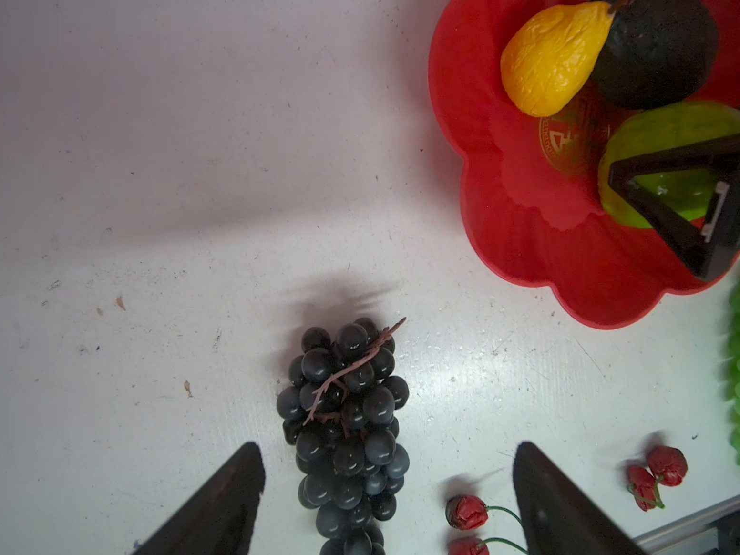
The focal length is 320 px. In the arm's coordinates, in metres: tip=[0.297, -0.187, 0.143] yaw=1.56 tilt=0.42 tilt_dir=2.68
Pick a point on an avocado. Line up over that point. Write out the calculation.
Avocado: at (656, 58)
Where the gripper would land: (354, 369)
Error right in the picture ≈ 0.181 m
Error up in the picture ≈ 0.165 m
Picture right, in the arm's axes = (cos(yaw), sin(yaw)) = (cos(1.56), sin(1.56)) = (0.011, 1.000)
Picture up, in the arm's axes = (-sin(yaw), cos(yaw)) = (-1.000, 0.011)
Move = error right × picture right + error up × picture up = 0.181 × (0.011, 1.000) + 0.165 × (-1.000, 0.011) = (-0.163, 0.183) m
Goal = tip + move = (0.297, -0.187) + (-0.163, 0.183) = (0.134, -0.004) m
Distance to move = √((-0.163)² + 0.183²) = 0.245 m
Lined up to begin with (within 0.02 m)? 0.245 ≥ 0.02, so no
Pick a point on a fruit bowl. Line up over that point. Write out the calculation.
Fruit bowl: at (545, 237)
Where the gripper would land: (354, 369)
Error right in the picture ≈ 0.145 m
Error up in the picture ≈ 0.068 m
Picture right, in the arm's axes = (cos(yaw), sin(yaw)) = (cos(1.56), sin(1.56)) = (0.011, 1.000)
Picture up, in the arm's axes = (-sin(yaw), cos(yaw)) = (-1.000, 0.011)
Move = error right × picture right + error up × picture up = 0.145 × (0.011, 1.000) + 0.068 × (-1.000, 0.011) = (-0.066, 0.146) m
Goal = tip + move = (0.297, -0.187) + (-0.066, 0.146) = (0.231, -0.041) m
Distance to move = √((-0.066)² + 0.146²) = 0.160 m
Lined up to begin with (within 0.02 m)? 0.160 ≥ 0.02, so no
